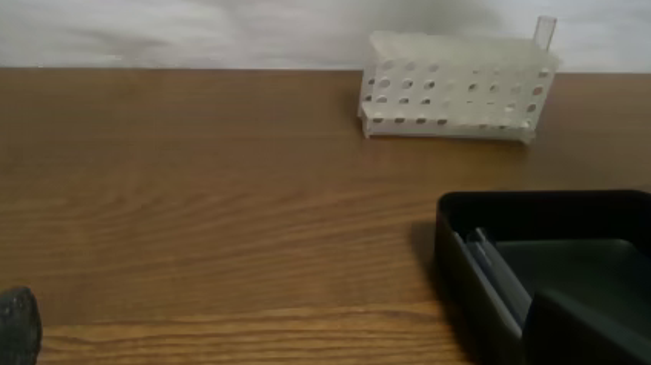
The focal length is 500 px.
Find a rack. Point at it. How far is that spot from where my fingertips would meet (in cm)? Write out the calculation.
Where the fingertips would meet: at (280, 319), depth ≈ 9.7 cm
Rack: at (455, 86), depth ≈ 48.4 cm
Forward = object depth - fingertip depth = 48.4 - 9.7 = 38.7 cm
Right of the fingertips ≈ 17.1 cm
Down from the fingertips ≈ -8.4 cm
Straight-line distance = sqrt(forward^2 + right^2 + down^2) = sqrt(38.7^2 + 17.1^2 + (-8.4)^2) = 43.1 cm
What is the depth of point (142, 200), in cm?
39.9
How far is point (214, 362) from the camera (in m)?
0.28
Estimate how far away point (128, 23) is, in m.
0.59
